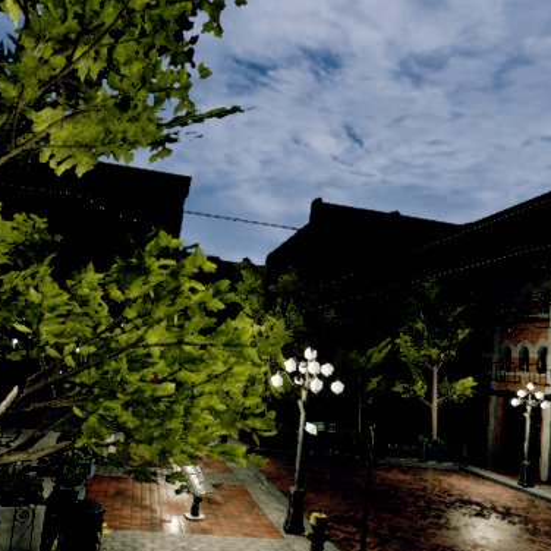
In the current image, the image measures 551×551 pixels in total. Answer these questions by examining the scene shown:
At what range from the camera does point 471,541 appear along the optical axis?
416 inches

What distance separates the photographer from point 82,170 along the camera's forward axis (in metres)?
3.32

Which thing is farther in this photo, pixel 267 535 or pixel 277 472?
pixel 277 472

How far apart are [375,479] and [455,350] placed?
6.68 meters

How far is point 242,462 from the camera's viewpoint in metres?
3.10

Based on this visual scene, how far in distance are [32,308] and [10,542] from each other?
546 cm

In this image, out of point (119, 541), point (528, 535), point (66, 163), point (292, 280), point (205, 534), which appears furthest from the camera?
point (292, 280)

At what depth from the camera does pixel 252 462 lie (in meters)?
3.10

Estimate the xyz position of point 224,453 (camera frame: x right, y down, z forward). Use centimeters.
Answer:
(-35, 122, 305)

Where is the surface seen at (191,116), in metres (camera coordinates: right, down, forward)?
(-0.78, -1.38, 4.26)

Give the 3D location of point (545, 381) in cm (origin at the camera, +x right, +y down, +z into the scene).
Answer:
(1066, 444, 2017)

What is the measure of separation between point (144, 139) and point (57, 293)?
1.69m

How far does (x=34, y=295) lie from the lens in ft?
7.10

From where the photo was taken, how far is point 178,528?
8.30m

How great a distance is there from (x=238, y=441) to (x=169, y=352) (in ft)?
58.3

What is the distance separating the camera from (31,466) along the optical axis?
944 cm

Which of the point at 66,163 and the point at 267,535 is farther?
the point at 267,535

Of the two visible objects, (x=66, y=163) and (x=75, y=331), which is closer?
(x=75, y=331)

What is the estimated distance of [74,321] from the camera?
98.7 inches

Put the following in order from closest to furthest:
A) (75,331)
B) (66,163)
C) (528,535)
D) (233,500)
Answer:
(75,331), (66,163), (233,500), (528,535)

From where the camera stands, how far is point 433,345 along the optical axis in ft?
65.2

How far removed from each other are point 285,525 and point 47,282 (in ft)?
28.2

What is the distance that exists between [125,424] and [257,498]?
936cm
